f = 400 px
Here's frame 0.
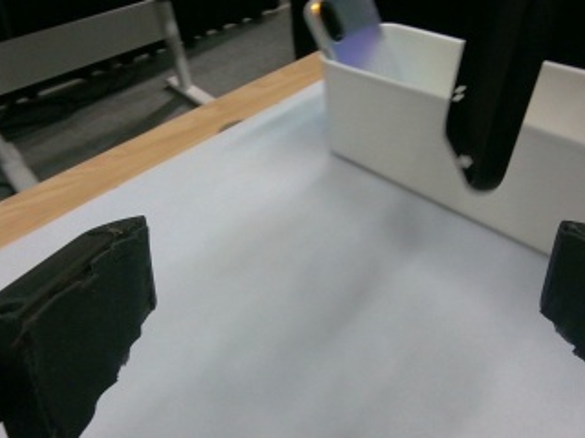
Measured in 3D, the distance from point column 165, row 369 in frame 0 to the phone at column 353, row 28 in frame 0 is 293 millimeters.
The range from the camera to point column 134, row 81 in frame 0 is 1989 millimeters.
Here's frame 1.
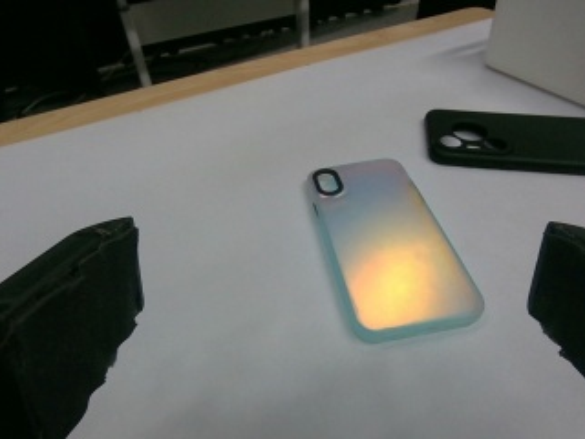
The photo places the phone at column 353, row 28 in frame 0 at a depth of 328 millimeters.
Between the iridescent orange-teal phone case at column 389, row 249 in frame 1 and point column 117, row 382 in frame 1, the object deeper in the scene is the iridescent orange-teal phone case at column 389, row 249 in frame 1.
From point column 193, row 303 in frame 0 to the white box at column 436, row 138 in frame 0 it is 207 millimeters.
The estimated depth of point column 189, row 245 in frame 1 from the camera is 266 millimeters.
